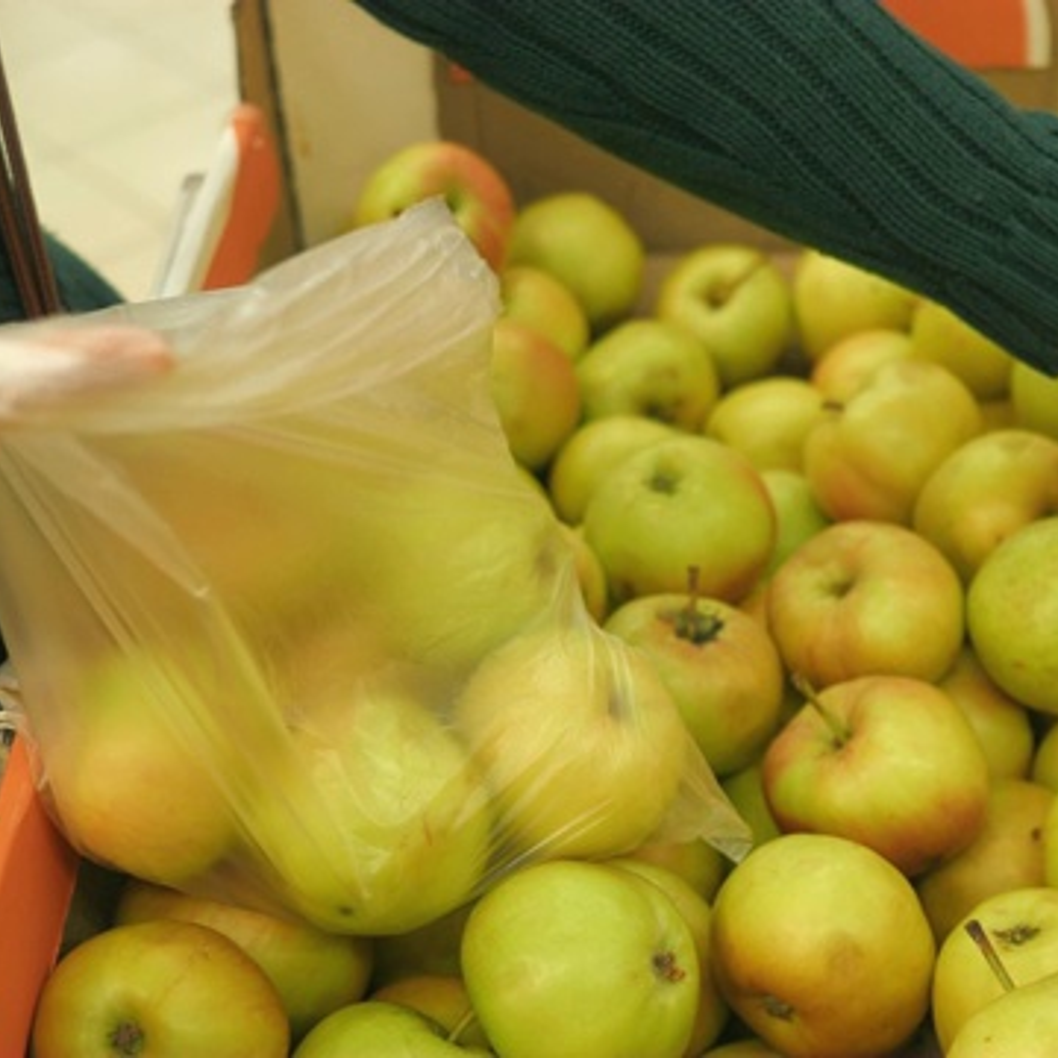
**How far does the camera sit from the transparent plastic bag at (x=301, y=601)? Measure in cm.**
About 73.5 cm

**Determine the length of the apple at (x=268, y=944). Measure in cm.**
About 7.8 cm

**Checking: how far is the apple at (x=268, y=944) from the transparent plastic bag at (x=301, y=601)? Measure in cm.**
About 11.0 cm

